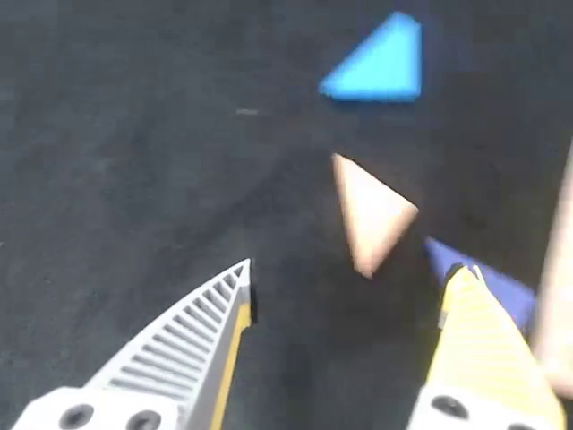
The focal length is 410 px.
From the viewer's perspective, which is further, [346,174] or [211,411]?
[346,174]

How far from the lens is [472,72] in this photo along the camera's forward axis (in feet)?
0.57

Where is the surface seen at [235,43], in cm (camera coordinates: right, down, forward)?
(-1.7, -7.0, 17.3)

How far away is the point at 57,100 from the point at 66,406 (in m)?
0.14

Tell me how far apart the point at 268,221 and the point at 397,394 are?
0.278 feet

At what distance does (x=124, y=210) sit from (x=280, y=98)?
0.08 meters

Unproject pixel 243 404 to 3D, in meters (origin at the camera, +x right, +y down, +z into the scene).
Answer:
(-0.013, 0.076, 0.159)

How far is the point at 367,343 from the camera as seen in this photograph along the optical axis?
6.38 inches

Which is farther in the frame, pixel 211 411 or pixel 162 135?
pixel 162 135

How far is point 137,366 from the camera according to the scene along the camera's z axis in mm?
86

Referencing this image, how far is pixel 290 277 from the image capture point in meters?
0.16

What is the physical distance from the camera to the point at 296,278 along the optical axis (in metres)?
0.16

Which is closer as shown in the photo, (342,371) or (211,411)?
(211,411)

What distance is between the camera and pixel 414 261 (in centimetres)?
16.6

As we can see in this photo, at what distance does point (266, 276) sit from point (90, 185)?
80mm

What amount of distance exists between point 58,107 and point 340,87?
4.55 inches

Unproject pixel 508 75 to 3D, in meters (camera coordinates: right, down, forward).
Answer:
(0.099, -0.057, 0.175)

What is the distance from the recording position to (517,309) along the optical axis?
163 mm

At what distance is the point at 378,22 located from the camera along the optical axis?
17.6cm

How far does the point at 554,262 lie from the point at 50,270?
0.667 feet

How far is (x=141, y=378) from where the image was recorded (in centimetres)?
8.5
